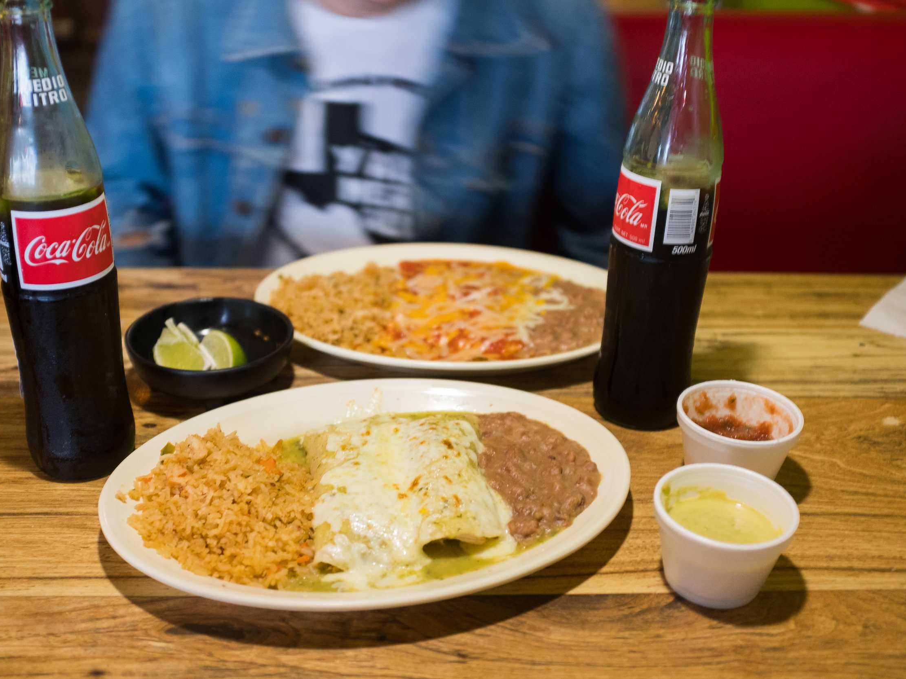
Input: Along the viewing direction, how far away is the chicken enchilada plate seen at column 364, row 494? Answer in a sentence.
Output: The camera sees the chicken enchilada plate seen at column 364, row 494 at a depth of 71.7 centimeters.
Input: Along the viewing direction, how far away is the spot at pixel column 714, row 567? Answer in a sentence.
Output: The camera sees the spot at pixel column 714, row 567 at a depth of 66.4 centimeters.
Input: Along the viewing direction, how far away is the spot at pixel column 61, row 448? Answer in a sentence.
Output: The camera sees the spot at pixel column 61, row 448 at a depth of 76.4 centimeters.
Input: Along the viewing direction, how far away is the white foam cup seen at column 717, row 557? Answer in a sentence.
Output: The camera sees the white foam cup seen at column 717, row 557 at a depth of 65.8 centimeters.
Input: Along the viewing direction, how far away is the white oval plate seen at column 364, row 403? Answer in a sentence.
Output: The camera sees the white oval plate seen at column 364, row 403 at a depth of 83.0 centimeters.
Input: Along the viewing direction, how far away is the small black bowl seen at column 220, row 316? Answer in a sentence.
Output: The camera sees the small black bowl seen at column 220, row 316 at a depth of 92.6 centimeters.
